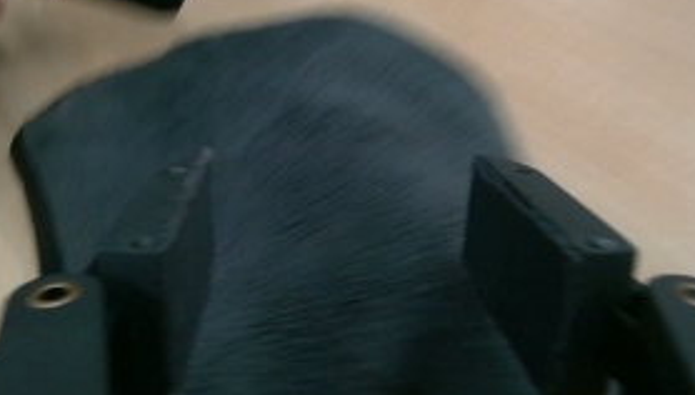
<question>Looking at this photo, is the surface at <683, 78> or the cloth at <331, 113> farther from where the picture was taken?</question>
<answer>It would be the surface at <683, 78>.</answer>
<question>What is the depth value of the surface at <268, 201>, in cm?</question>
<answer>The surface at <268, 201> sits about 17.6 centimetres away.</answer>
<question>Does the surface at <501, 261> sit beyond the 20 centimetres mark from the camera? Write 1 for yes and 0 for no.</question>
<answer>0</answer>
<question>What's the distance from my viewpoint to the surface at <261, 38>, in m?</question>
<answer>About 0.218 metres.</answer>
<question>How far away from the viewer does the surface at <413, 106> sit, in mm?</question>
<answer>Roughly 194 millimetres.</answer>
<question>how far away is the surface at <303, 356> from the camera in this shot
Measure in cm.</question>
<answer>Approximately 14.2 centimetres.</answer>
